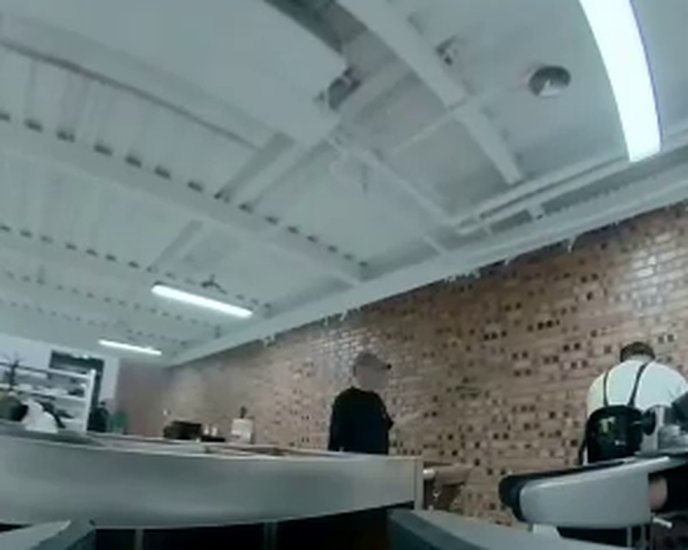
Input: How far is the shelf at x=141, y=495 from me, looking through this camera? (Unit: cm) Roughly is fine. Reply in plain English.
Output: That's 26 centimetres.
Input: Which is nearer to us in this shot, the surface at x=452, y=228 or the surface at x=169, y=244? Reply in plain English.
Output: The surface at x=452, y=228.
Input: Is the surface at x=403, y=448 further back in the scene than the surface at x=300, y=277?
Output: No
